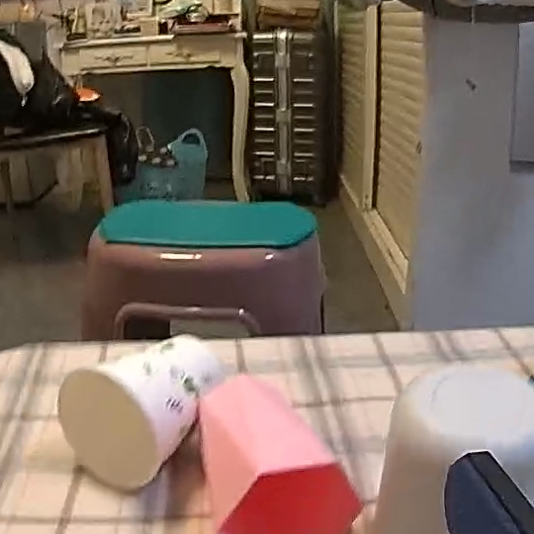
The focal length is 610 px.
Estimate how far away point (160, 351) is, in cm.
34.4
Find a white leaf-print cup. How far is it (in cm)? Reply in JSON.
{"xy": [135, 417], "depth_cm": 30.0}
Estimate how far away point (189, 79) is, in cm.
246.7
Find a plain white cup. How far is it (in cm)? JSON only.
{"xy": [425, 494], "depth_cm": 20.8}
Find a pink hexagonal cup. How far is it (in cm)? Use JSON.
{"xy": [279, 482], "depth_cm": 24.6}
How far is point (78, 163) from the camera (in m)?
2.731
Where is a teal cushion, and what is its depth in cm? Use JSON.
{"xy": [209, 225], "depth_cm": 86.0}
